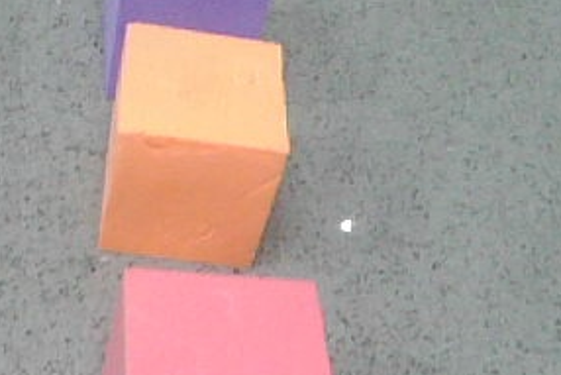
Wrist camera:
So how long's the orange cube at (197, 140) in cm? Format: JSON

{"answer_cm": 8.4}

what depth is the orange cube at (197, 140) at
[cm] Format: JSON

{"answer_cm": 32.3}

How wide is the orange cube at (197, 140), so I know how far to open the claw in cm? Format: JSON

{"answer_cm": 6.0}

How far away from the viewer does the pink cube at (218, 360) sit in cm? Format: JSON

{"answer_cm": 27.0}

